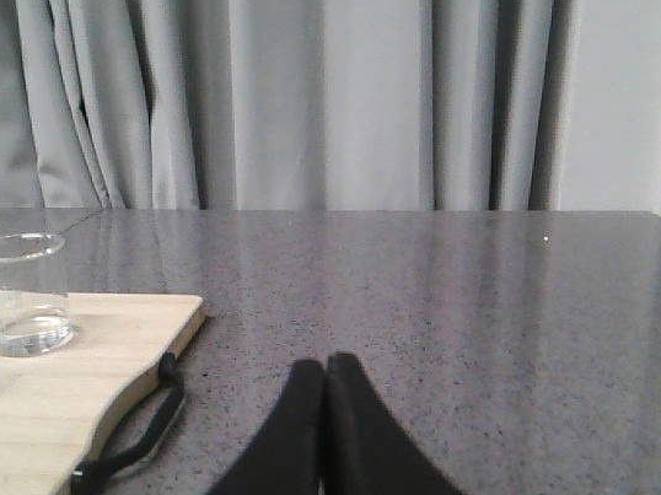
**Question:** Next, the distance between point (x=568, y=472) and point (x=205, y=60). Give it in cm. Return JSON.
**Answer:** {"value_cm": 60.9}

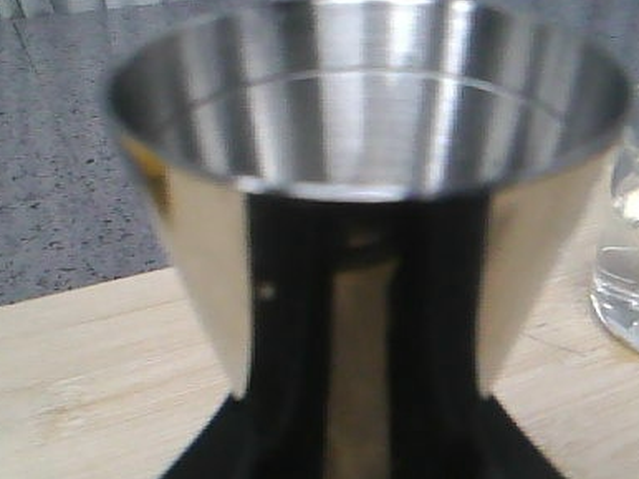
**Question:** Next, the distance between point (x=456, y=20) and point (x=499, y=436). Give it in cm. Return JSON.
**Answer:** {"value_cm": 4.7}

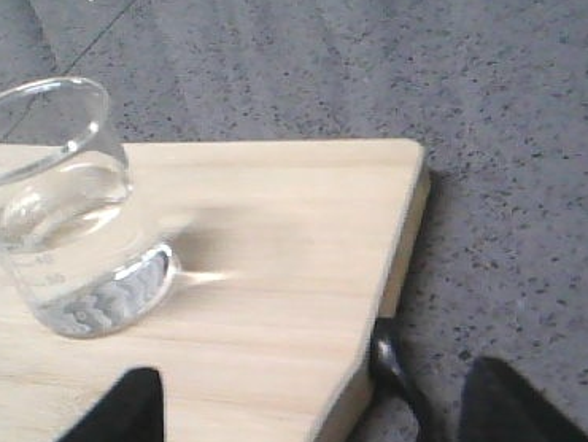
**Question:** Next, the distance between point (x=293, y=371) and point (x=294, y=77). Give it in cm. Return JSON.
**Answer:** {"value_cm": 19.6}

